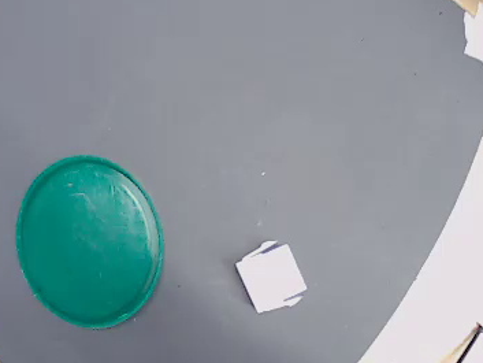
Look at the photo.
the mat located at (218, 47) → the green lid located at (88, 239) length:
11.8 centimeters
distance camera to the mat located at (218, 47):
19.3 centimeters
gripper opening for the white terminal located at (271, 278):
2.4 centimeters
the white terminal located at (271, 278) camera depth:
16.4 centimeters
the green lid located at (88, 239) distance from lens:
17.2 centimeters
